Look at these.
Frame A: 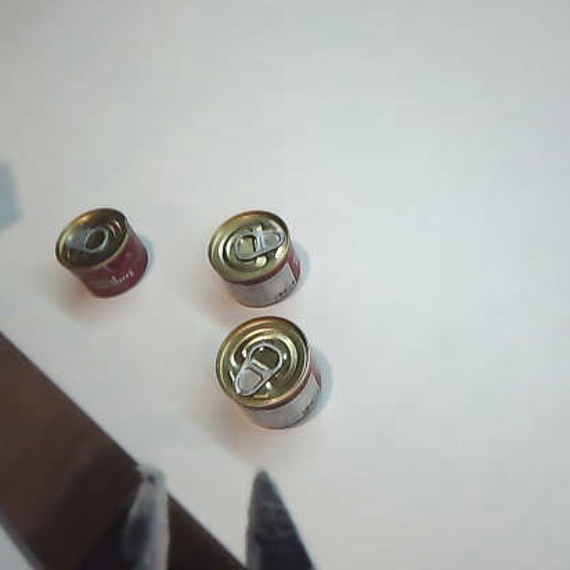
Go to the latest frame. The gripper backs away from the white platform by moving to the left.
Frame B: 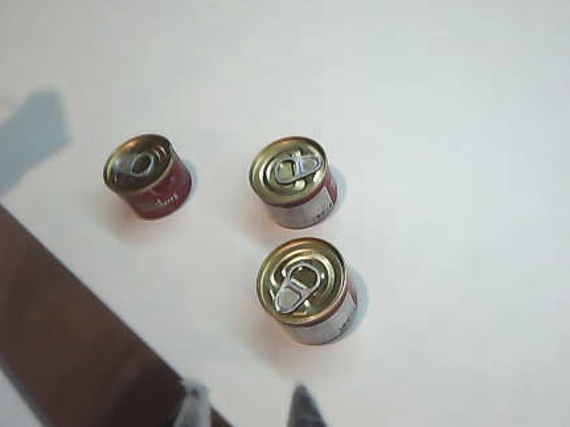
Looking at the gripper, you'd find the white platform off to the right in this shot.
